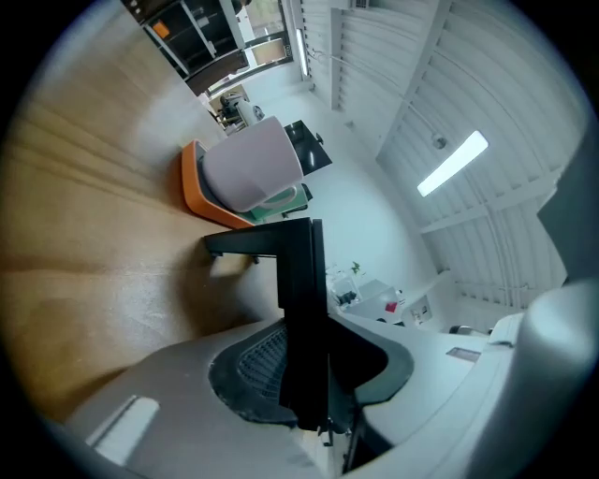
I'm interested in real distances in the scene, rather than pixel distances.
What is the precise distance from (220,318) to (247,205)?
4.24 inches

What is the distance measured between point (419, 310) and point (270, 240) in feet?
8.808

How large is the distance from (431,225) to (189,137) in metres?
2.694

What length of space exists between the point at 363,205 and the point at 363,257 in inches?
33.29

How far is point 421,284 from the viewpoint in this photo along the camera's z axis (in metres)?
1.891

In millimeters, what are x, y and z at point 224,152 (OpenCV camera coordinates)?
(-69, -79, 104)

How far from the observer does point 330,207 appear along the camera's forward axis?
2.183m

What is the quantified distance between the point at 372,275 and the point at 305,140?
242.6 cm

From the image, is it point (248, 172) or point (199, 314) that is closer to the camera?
point (199, 314)

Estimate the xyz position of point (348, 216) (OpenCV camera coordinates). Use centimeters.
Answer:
(73.4, -39.5, 214.4)

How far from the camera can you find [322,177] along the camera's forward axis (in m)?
2.258

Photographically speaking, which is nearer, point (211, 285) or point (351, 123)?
point (211, 285)

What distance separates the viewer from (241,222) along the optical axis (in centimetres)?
15.6

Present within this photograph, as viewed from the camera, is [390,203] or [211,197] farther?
[390,203]

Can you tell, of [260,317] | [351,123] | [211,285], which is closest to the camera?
[211,285]

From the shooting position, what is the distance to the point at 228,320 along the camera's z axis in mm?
91

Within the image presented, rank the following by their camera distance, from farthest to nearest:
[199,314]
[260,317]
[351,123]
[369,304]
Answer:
[351,123]
[369,304]
[260,317]
[199,314]

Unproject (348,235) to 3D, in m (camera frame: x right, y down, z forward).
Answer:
(0.717, -0.097, 2.109)

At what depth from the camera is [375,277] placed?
199.2cm

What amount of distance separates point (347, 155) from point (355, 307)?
2.488 m

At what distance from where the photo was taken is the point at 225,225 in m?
0.146

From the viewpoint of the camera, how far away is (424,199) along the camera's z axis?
5.828 feet

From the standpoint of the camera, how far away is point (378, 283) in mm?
1802
